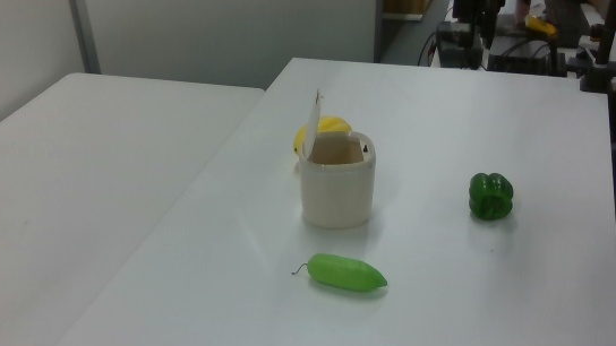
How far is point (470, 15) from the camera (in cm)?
101.7
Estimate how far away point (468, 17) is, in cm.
101.6
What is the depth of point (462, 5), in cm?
104.3
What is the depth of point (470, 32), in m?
1.046
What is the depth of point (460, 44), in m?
1.063
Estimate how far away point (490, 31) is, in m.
1.115
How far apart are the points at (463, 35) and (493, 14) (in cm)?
9.9
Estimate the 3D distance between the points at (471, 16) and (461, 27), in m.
0.022
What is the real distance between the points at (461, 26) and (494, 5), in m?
0.094
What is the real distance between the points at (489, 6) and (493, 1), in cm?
2.0
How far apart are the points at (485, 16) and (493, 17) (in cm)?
1.3
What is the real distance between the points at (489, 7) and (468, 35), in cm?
10.0
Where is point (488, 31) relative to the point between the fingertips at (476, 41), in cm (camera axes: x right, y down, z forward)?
2.8, -2.4, 2.4
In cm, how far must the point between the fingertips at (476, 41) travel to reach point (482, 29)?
4.4
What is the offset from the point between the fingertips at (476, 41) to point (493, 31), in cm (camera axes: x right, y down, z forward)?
3.4, -2.2, 1.9
